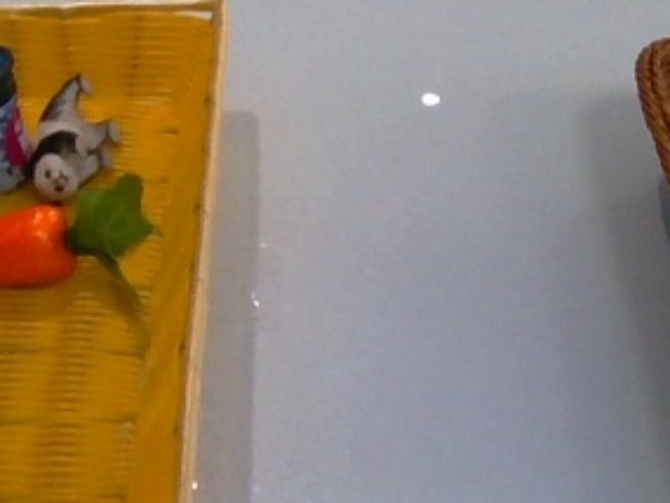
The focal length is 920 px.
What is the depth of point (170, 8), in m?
0.631
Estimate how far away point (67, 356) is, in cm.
49.9
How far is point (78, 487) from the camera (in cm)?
45.5
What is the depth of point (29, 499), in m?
0.433
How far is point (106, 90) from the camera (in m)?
0.618
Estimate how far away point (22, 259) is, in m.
0.517
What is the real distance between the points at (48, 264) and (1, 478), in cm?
12.6
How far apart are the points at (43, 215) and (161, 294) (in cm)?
8.6
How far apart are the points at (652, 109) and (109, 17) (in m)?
0.362
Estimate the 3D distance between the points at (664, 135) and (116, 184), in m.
0.319
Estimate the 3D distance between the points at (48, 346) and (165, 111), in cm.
19.9
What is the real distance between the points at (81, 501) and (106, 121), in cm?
27.8
